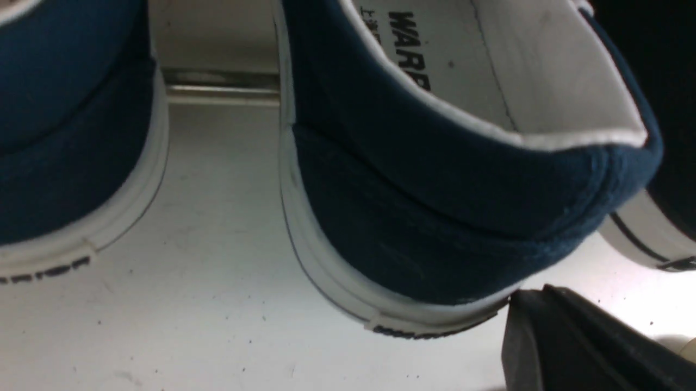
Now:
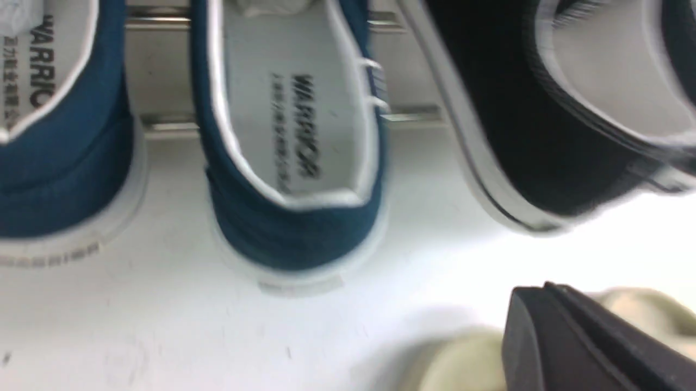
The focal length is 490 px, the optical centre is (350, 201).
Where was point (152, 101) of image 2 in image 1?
[170, 56]
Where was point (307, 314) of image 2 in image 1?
[350, 347]
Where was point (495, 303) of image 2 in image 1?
hidden
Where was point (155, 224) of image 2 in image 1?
[163, 218]
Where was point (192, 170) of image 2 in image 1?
[214, 151]
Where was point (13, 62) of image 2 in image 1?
out of view
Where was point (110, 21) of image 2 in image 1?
out of view
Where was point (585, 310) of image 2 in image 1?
on the gripper
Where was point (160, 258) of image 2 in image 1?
[167, 263]
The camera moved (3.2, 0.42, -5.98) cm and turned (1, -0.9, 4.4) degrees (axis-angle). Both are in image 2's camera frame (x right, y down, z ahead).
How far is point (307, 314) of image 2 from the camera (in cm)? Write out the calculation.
Match in image 1: (350, 347)
Lens distortion: small
Without the rotation = (350, 347) rotated by (-1, 0.9, -4.4) degrees = (369, 356)
Shift in x = 369 - 307 = 62 px
Pixels from centre = 369 - 350 = 19 px
Depth = (focal length * move right - pixels from centre * move ahead) / shift = (490 * 3.2 - 19 * (-5.98)) / 62 = (1568 - (-113.62)) / 62 = 1681.62 / 62 = 27.1 cm
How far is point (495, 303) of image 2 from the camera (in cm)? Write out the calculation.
Match in image 1: hidden, so can't triangulate
Estimated depth: about 29.8 cm
